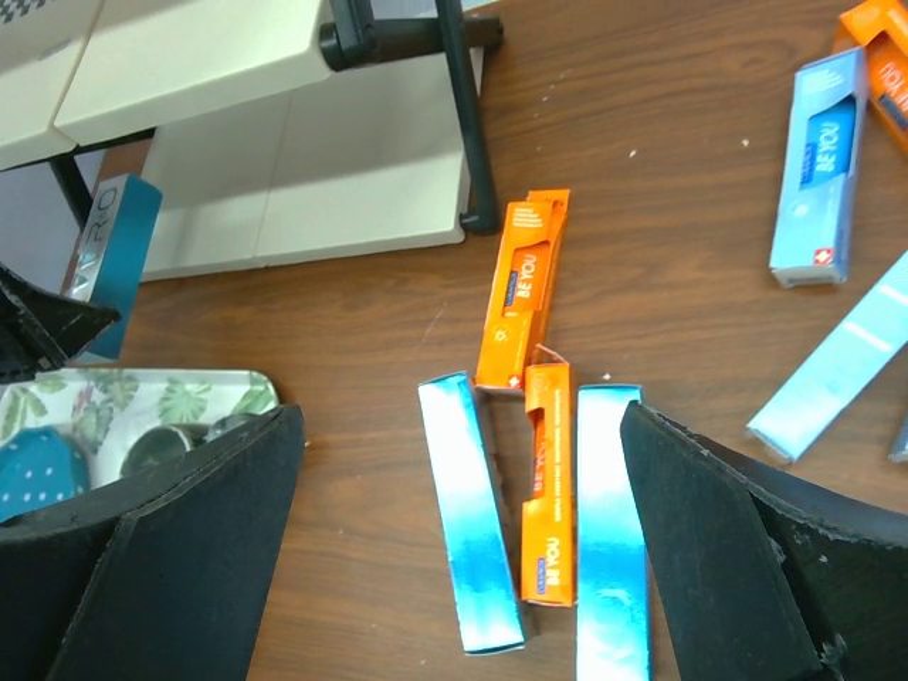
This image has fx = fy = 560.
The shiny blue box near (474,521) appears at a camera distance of 37.6 cm.
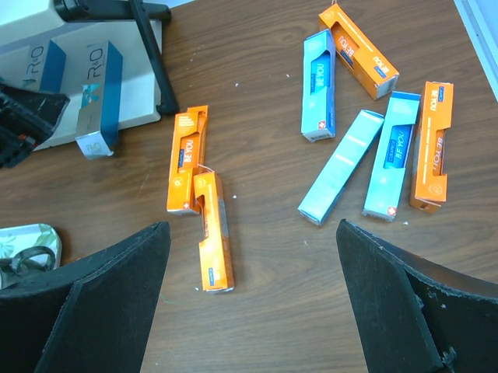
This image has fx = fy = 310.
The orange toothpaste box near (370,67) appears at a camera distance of 41.6 cm.
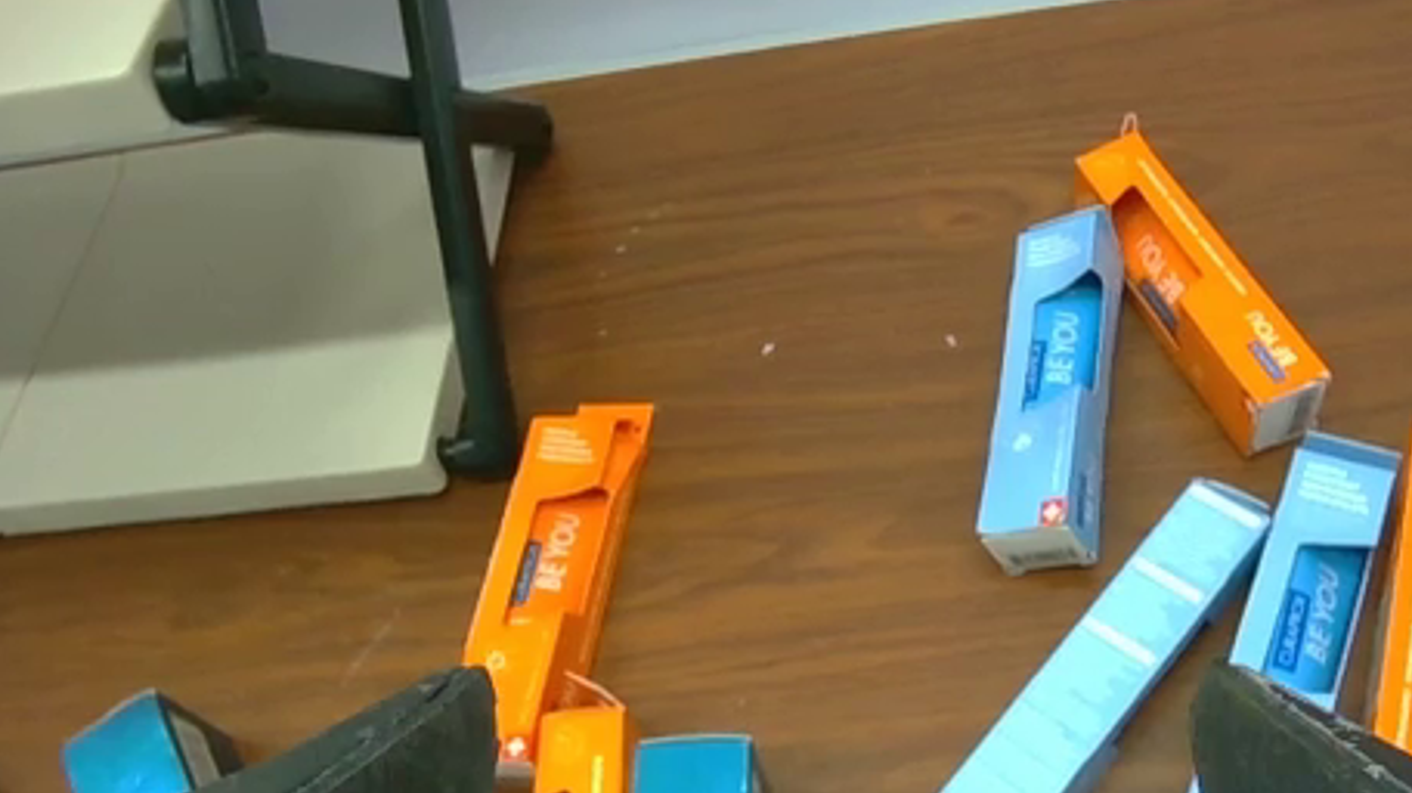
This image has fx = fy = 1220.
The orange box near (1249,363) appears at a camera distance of 47.8 cm.
